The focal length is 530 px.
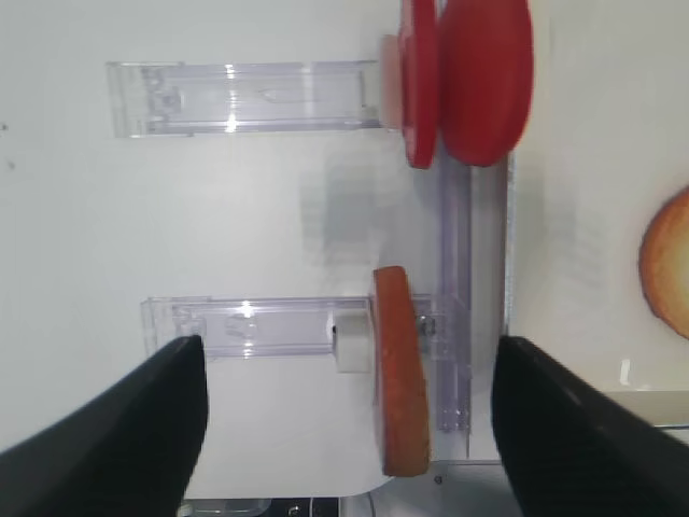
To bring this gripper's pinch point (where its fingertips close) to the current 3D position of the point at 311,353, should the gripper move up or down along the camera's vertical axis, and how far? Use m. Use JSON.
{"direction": "down", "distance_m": 0.041}

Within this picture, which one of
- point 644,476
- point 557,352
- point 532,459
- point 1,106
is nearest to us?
point 644,476

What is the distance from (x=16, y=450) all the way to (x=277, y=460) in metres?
0.272

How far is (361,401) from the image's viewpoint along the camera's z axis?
1.035 feet

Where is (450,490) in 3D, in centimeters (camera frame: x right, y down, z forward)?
(11.5, 28.0, 58.2)

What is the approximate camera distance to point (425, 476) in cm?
57.9

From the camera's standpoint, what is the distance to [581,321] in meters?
0.306

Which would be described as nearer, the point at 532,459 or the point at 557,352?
the point at 532,459

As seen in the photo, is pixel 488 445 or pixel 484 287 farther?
pixel 488 445

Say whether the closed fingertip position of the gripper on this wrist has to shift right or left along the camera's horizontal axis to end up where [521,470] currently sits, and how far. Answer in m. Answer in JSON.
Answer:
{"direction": "right", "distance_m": 0.033}

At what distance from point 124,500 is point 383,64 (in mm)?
200

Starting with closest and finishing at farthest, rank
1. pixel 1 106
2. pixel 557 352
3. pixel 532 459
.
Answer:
pixel 532 459 < pixel 1 106 < pixel 557 352

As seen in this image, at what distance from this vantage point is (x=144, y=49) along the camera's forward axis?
0.275 metres

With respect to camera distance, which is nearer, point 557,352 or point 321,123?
point 321,123

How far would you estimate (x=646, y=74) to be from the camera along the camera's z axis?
0.278 m

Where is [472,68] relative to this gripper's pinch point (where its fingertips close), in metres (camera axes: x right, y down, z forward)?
(0.050, -0.095, 0.092)

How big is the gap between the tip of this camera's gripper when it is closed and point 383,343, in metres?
0.093

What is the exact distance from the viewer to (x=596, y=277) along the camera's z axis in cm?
30.1

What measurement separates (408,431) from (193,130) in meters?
0.186

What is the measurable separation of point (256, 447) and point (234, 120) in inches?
7.63

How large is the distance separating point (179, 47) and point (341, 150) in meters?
0.099

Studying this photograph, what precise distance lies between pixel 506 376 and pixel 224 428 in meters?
0.250

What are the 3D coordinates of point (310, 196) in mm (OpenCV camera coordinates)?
(-19, -21, 291)

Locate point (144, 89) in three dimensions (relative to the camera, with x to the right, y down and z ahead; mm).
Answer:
(-106, -76, 279)

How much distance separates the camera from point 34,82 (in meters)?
0.278

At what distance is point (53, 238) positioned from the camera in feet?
0.968

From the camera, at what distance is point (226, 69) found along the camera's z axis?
27.7cm
